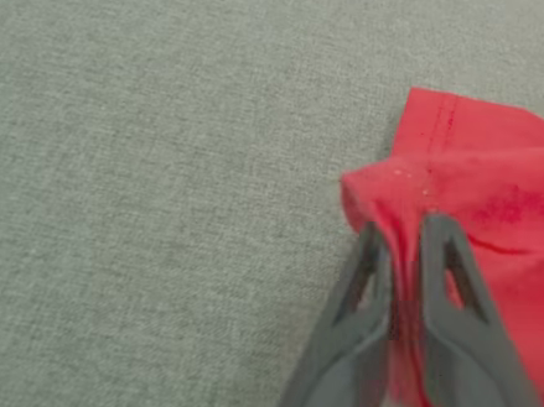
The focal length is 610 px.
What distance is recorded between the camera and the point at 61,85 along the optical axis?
22.0 centimetres

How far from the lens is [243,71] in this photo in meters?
0.239

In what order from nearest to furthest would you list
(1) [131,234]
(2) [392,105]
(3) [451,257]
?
(3) [451,257], (1) [131,234], (2) [392,105]

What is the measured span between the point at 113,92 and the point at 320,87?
7.4 centimetres

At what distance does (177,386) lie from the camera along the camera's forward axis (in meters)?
0.158

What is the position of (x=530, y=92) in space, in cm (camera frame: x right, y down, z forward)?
(11.9, -5.2, 26.3)

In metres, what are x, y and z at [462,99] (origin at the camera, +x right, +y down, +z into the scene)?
(0.076, -0.042, 0.232)

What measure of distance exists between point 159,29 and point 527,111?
14.9 centimetres

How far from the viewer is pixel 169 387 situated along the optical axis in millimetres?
157

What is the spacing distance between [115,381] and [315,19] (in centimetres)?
18.3

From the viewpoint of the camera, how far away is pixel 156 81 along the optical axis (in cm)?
22.8

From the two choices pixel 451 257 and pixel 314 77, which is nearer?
pixel 451 257

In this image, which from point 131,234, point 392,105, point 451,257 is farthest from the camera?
point 392,105

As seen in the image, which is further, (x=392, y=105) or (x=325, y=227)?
(x=392, y=105)

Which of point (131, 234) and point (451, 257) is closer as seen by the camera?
point (451, 257)

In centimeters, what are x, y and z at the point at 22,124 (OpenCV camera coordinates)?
(-7.6, -2.5, 20.7)

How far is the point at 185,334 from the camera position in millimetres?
166

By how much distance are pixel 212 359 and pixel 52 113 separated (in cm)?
10.1

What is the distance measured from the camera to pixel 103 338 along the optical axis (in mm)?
164

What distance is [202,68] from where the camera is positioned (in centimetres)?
23.7

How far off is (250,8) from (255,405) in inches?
7.04

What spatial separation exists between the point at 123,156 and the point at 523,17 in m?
0.244

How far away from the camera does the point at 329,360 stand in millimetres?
75
